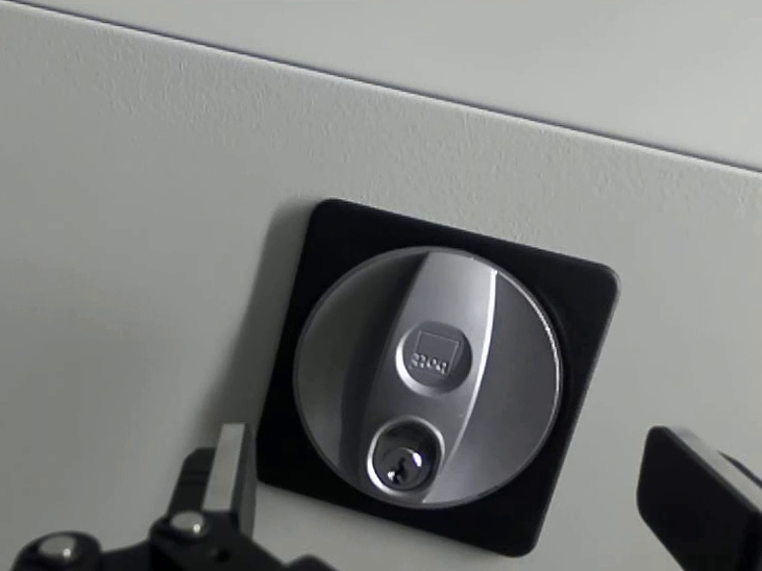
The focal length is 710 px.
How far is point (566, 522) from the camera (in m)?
0.206
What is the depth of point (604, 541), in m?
0.205
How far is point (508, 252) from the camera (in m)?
0.196
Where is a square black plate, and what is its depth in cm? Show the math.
Location: (353, 230)
Edge pixels: (279, 341), (577, 415)
Size in the image = √((577 − 279)² + (415 − 341)²) = 307 px
Real size ≈ 8.6 cm
Depth = focal length × real size / size in the image = 710 × 8.6 / 307 = 19.9 cm
